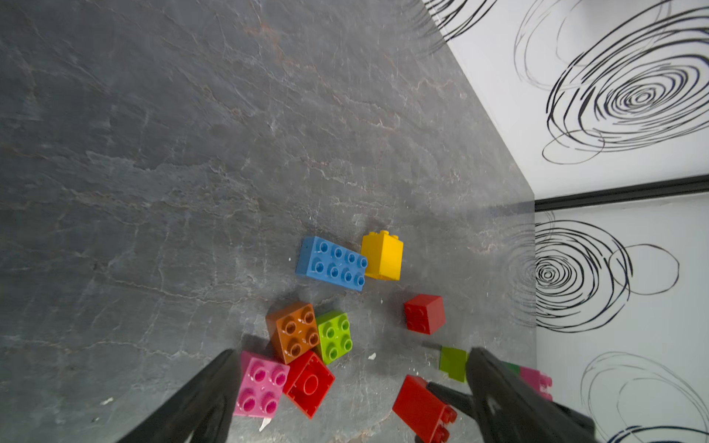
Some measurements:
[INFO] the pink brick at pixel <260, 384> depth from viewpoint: 16.5 cm.
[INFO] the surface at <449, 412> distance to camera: 20.2 cm.
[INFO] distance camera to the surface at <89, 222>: 13.5 cm.
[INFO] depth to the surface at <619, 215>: 69.1 cm.
